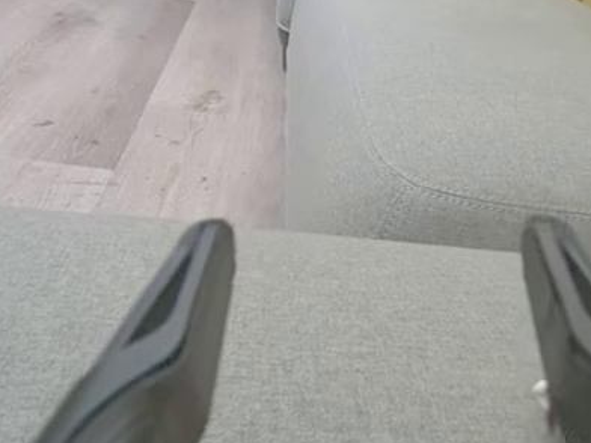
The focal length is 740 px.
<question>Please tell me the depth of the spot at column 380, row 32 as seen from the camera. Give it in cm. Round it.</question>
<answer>86 cm.</answer>
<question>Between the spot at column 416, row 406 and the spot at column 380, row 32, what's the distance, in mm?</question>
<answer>668 mm.</answer>
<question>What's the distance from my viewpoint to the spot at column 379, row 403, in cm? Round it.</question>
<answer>26 cm.</answer>
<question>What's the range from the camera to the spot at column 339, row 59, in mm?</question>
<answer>833 mm.</answer>
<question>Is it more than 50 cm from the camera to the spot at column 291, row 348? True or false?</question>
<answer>False.</answer>
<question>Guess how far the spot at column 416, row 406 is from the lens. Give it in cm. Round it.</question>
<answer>26 cm.</answer>
